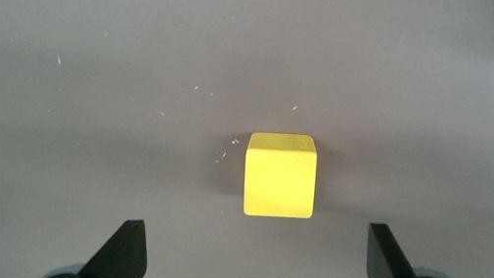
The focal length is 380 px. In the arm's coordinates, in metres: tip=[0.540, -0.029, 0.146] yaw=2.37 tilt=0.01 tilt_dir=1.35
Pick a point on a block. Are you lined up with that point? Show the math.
Block: pixel (281, 173)
Going straight down, the gripper lands at: (267, 164)
Offset right in the image ≈ 0.009 m
Offset up in the image ≈ -0.006 m
Image right, in the arm's axes = (cos(yaw), sin(yaw)) = (cos(2.37), sin(2.37)) = (-0.717, 0.697)
Image up, in the arm's axes = (-sin(yaw), cos(yaw)) = (-0.697, -0.717)
Move = offset right × image right + offset up × image up = 0.009 × (-0.717, 0.697) + (-0.006) × (-0.697, -0.717) = (-0.002, 0.011) m
New position = tip + move = (0.540, -0.029) + (-0.002, 0.011) = (0.538, -0.018) m
Length of the move = √((-0.002)² + 0.011²) = 0.011 m
Lined up (within 0.02 m)? 0.011 < 0.02, so yes
